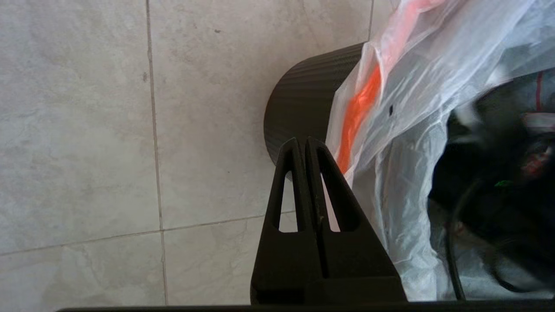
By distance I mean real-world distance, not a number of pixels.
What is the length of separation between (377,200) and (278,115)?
21.6 cm

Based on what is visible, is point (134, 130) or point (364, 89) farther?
point (134, 130)

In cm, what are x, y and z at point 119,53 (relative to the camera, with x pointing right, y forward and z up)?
(-17.3, 30.7, 11.6)

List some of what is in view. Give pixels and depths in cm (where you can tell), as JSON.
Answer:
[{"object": "orange hem", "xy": [360, 104], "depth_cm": 13.7}, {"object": "black bin", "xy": [303, 95]}]

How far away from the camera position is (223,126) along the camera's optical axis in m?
0.369

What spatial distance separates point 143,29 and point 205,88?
9.0 cm

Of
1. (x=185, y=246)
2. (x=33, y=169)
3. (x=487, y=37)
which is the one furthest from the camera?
(x=185, y=246)

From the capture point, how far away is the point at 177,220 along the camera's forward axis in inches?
14.71

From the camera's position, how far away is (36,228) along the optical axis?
31.4cm

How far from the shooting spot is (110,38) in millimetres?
301

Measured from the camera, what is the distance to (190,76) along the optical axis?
0.340 meters

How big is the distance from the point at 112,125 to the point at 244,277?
28.3 cm

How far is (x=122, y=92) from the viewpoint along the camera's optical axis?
0.316 meters

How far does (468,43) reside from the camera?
0.130 meters

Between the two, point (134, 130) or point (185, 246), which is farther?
point (185, 246)

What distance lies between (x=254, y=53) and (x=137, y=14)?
0.138m

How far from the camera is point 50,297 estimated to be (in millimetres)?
336

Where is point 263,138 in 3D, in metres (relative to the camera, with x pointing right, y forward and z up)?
(-0.019, 0.395, 0.030)
